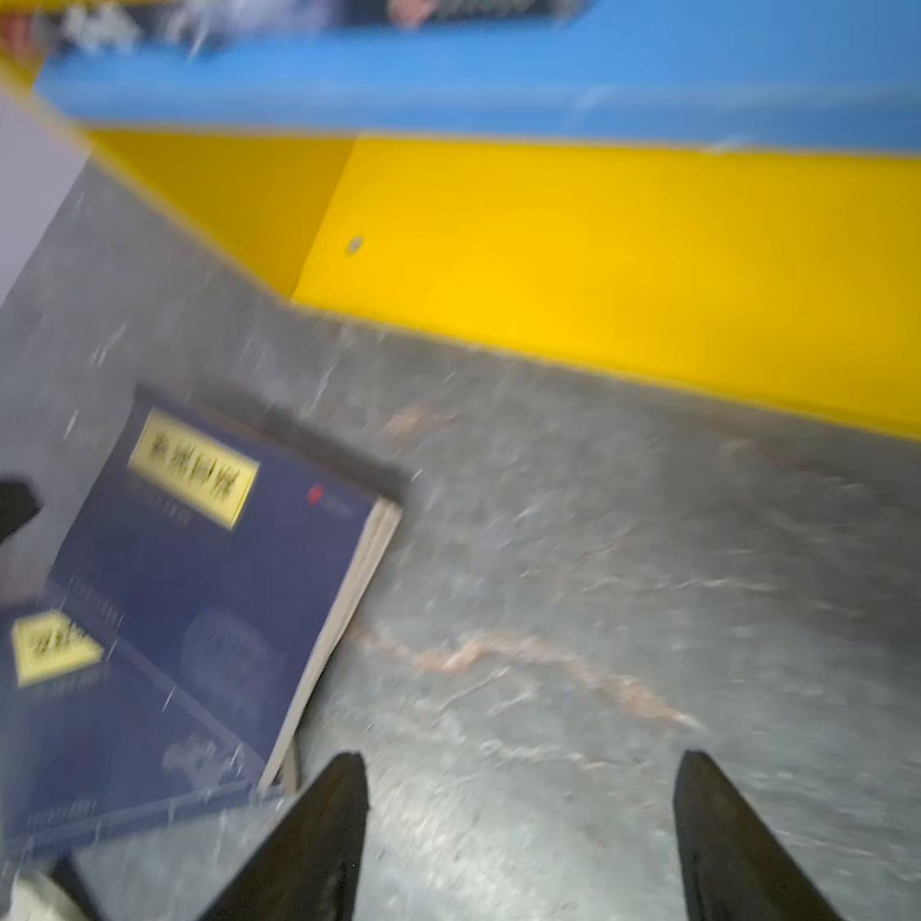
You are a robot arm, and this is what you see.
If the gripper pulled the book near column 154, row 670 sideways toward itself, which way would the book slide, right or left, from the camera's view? right
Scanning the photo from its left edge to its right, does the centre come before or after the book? after
